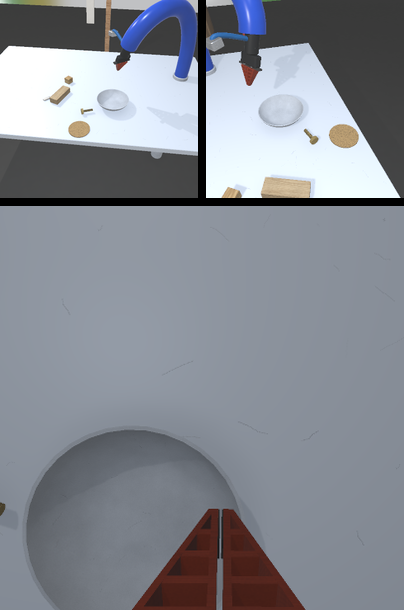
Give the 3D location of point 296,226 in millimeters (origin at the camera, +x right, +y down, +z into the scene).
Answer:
(74, -143, 292)

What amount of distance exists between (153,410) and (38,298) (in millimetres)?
128

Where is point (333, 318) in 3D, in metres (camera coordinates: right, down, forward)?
(0.106, -0.071, 0.297)

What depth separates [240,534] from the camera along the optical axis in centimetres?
14.3

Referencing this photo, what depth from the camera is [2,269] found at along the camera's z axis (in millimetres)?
316

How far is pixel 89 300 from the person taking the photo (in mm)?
312

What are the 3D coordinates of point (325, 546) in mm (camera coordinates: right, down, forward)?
(104, 117, 318)

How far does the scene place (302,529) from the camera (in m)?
0.318

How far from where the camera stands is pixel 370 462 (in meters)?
0.307

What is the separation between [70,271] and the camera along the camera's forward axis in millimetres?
311

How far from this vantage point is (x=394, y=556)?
314 millimetres

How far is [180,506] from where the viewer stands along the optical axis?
0.321m

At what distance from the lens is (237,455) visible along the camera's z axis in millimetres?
316
